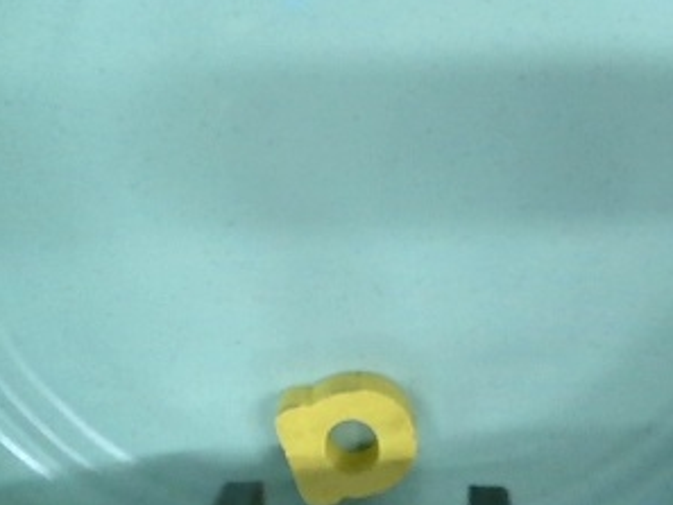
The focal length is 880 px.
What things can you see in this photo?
A yellow piece with a round hole, a pale blue-green surface, dark gripper tips
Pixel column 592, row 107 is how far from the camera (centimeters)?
15.5 cm
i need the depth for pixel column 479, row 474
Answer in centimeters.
17.8 cm
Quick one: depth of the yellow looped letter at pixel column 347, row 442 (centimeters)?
17.5 cm
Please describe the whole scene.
A single yellow, letter-like piece with a round hole through it rests on a smooth, pale blue-green surface. Soft shadows fall across the surface, and curved shiny lines show near the lower left. Two dark tips, likely the gripper's, poke in at the bottom edge on either side of the piece.
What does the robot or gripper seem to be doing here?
It seems to be lining up to pick up a small object, though the photo alone doesn't make this certain.
